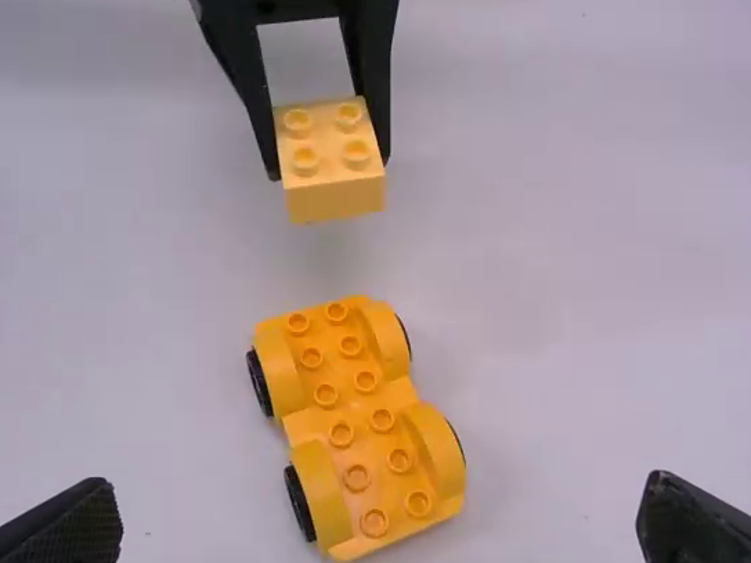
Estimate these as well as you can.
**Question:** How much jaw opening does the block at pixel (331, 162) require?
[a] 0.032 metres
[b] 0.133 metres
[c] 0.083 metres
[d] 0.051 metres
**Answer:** [a]

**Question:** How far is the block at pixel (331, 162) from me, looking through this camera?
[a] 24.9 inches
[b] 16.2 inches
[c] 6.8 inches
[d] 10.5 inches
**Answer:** [c]

